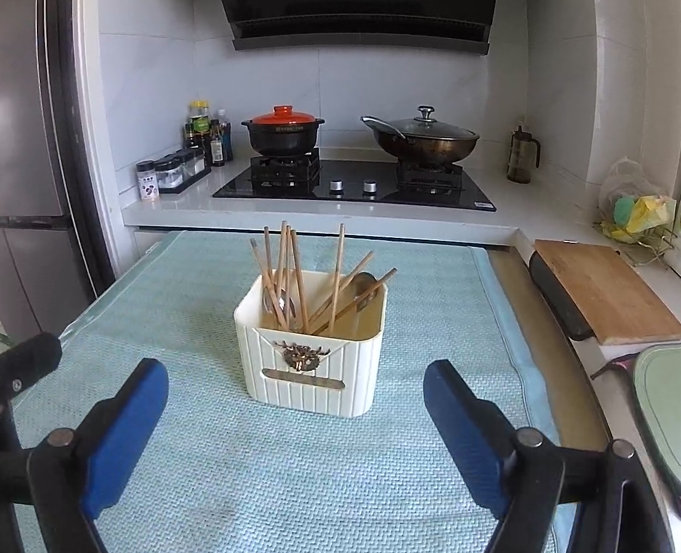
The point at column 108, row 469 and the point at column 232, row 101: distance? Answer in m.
about 1.409 m
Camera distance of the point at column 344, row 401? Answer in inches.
about 15.9 in
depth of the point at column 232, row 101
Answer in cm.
about 123.2 cm
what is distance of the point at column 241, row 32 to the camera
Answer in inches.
about 40.2 in
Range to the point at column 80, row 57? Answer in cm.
about 59.0 cm
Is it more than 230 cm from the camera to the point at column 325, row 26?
no
